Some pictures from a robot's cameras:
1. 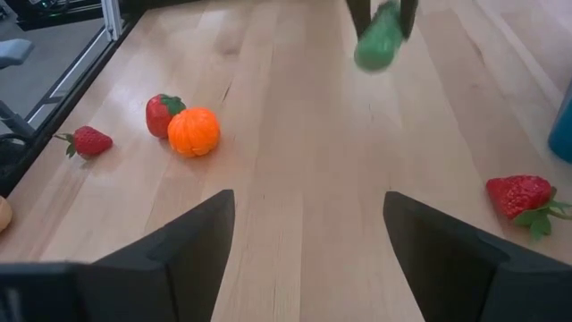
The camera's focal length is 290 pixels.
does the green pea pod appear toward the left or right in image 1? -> Right.
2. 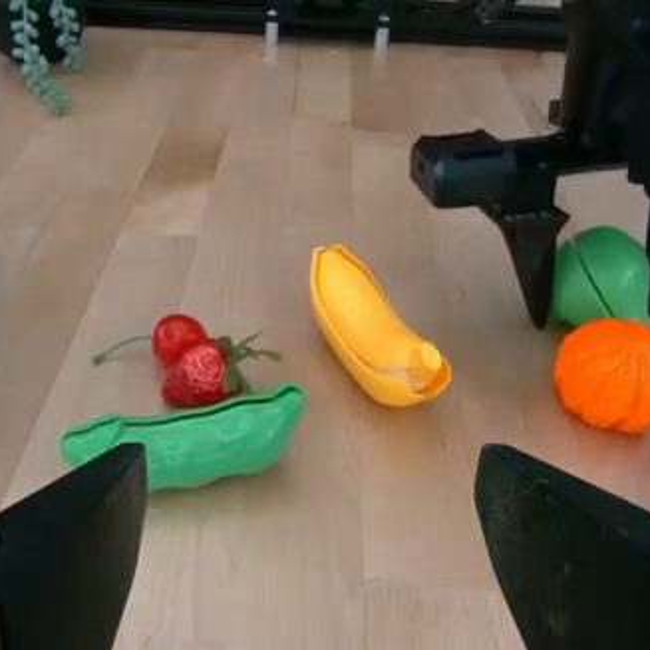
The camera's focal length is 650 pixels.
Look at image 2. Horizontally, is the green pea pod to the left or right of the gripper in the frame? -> Left.
